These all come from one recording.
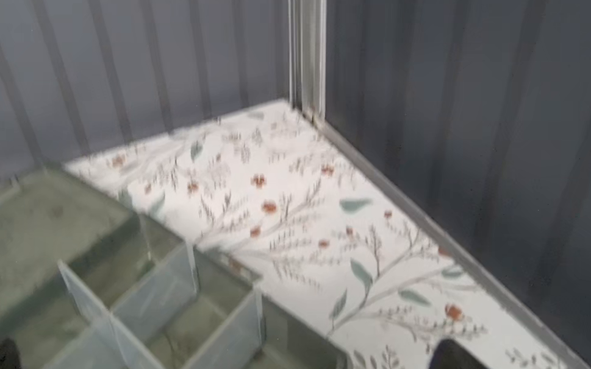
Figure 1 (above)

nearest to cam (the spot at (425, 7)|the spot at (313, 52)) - the spot at (425, 7)
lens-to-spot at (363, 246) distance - 37.8 cm
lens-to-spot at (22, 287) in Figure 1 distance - 33.6 cm
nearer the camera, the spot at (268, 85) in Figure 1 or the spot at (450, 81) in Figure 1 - the spot at (450, 81) in Figure 1
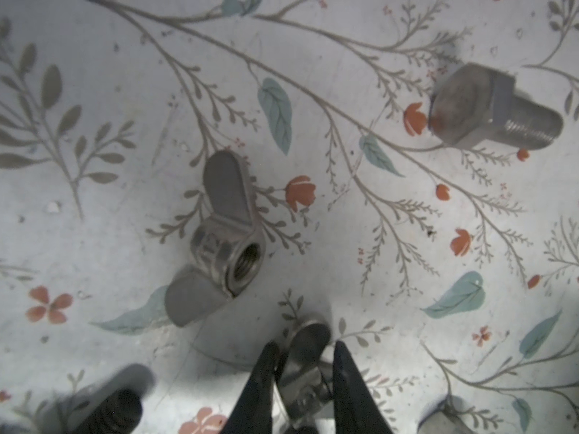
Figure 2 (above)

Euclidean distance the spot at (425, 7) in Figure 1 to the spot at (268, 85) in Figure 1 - 26.4 cm
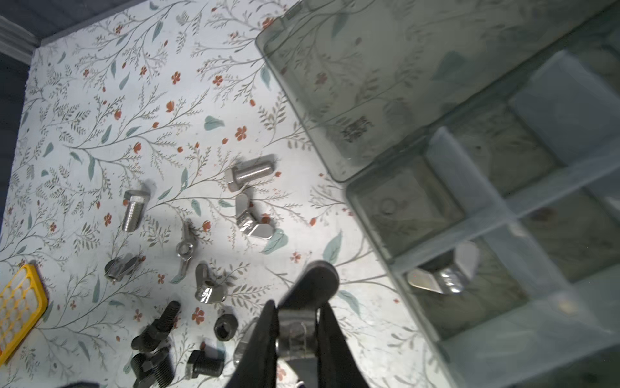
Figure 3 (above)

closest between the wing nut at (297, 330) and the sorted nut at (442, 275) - the wing nut
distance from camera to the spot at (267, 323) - 7.6 cm
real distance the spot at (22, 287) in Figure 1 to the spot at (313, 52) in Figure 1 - 42.1 cm
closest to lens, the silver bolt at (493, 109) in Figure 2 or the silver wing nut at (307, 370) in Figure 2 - the silver bolt
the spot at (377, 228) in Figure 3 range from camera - 19.7 cm
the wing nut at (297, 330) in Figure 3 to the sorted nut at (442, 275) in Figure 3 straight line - 13.5 cm
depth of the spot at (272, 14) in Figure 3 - 26.8 cm
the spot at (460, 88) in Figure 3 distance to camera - 19.1 cm
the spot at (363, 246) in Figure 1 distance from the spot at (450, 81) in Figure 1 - 15.2 cm
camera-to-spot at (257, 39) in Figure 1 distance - 53.1 cm
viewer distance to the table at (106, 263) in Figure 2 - 8.3 cm
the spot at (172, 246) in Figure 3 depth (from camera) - 26.9 cm
